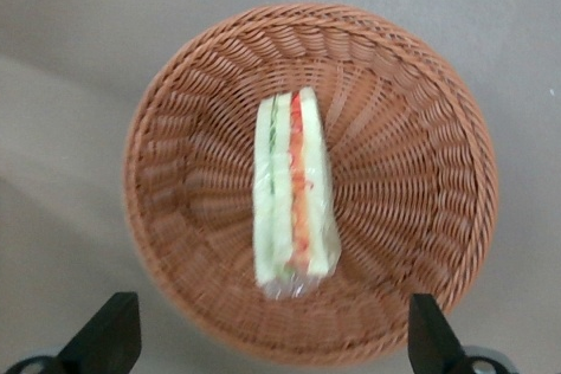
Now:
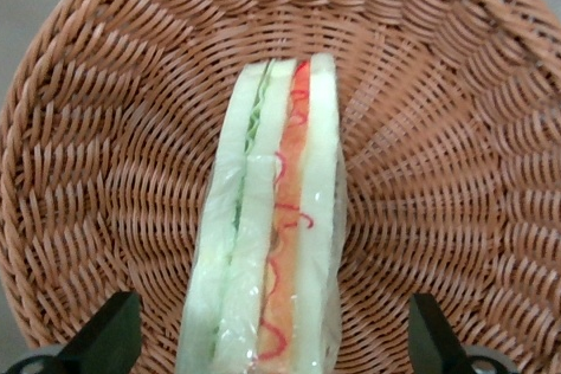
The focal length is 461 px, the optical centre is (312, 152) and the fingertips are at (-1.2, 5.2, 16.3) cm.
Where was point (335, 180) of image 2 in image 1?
[322, 160]
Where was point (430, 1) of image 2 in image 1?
[363, 48]
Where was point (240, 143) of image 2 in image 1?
[267, 148]
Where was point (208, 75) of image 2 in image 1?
[239, 108]
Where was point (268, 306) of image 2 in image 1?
[295, 229]
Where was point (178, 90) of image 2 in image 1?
[221, 121]
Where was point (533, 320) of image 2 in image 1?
[459, 226]
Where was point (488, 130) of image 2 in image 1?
[416, 115]
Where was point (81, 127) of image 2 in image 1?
[167, 154]
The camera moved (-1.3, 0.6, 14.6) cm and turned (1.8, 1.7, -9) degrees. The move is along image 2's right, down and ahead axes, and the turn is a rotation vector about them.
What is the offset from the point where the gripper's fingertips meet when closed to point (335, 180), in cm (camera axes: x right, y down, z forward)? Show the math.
In image 1: (322, 160)
Lens distortion: small
With the camera's turn undone = (322, 160) rotated by (-1.8, -1.7, 9) degrees = (306, 175)
Parallax in x = 306 - 335 = -29 px
Pixels from centre = 306 - 312 = -6 px
Depth = (focal length × move right - pixels from centre × move ahead) / parallax = (461 × (-1.3) - (-6) × 14.6) / (-29) = (-599.3 - (-87.6)) / (-29) = -511.7 / (-29) = 17.6 cm
Right of the camera = (x - centre x) × depth / focal length = (335 - 312) × 17.6 / 461 = 0.9 cm
Down from the camera = (y - centre y) × depth / focal length = (180 - 152) × 17.6 / 461 = 1.1 cm
Offset = (right, down, depth) - fingertips = (0.9, 1.1, 17.6) - (-1.2, 5.2, 16.3) = (2.1, -4.1, 1.3) cm
If I closed now, would that point be between the fingertips? no
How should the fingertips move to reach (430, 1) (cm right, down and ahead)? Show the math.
In image 1: (363, 48)
Lens distortion: small
With the camera's turn undone = (363, 48) rotated by (-1.8, -1.7, 9) degrees = (363, 71)
Parallax in y = 71 - 1 = 70 px
Pixels from centre = 71 - 152 = -81 px
Depth = (focal length × move down - pixels from centre × move ahead) / parallax = (461 × 0.6 - (-81) × 14.6) / 70 = (276.6 - (-1182.6)) / 70 = 1459.2 / 70 = 20.8 cm
Right of the camera = (x - centre x) × depth / focal length = (430 - 312) × 20.8 / 461 = 5.3 cm
Down from the camera = (y - centre y) × depth / focal length = (1 - 152) × 20.8 / 461 = -6.8 cm
Offset = (right, down, depth) - fingertips = (5.3, -6.8, 20.8) - (-1.2, 5.2, 16.3) = (6.5, -12.0, 4.5) cm
If I closed now, would that point be between the fingertips? no
